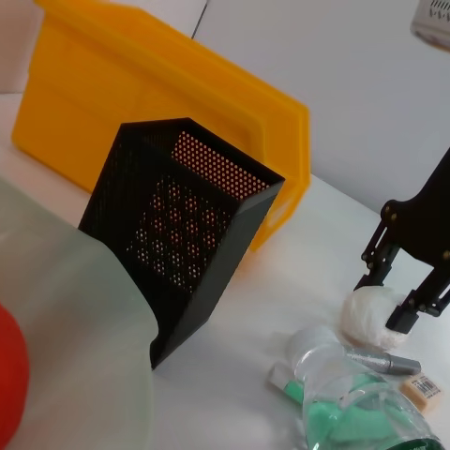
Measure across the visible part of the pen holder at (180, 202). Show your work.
Actual size ~ 9.3 cm
Edges: (91, 198), (231, 276)
Size in the image = sqrt((231 - 91)**2 + (276 - 198)**2) = 160 px
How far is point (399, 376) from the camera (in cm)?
41.6
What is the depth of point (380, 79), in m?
0.789
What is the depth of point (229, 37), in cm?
82.3
